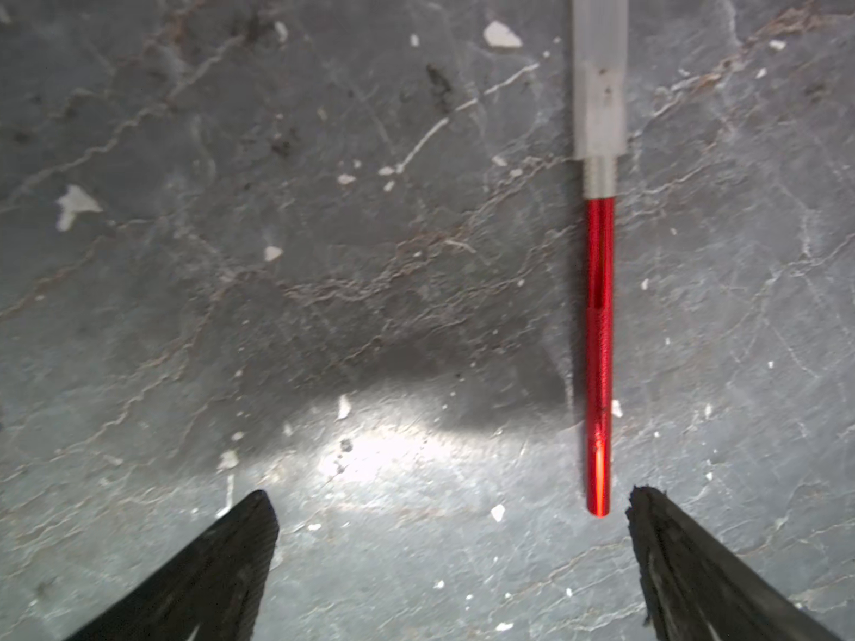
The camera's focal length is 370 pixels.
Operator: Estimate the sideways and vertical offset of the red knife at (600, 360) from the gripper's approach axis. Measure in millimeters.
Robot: right: 42 millimeters; up: 28 millimeters
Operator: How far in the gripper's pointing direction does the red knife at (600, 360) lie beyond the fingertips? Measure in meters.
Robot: approximately 0.026 meters
